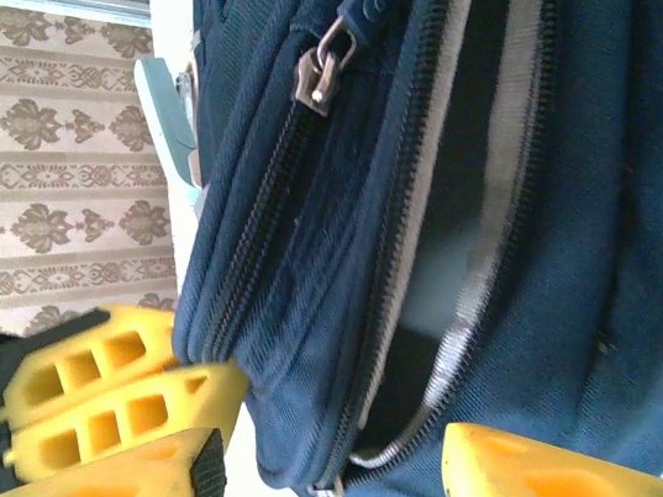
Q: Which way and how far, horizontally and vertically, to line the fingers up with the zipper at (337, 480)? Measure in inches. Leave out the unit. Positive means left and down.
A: [-0.1, 1.2]
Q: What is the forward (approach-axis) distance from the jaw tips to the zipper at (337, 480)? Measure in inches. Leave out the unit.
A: 0.7
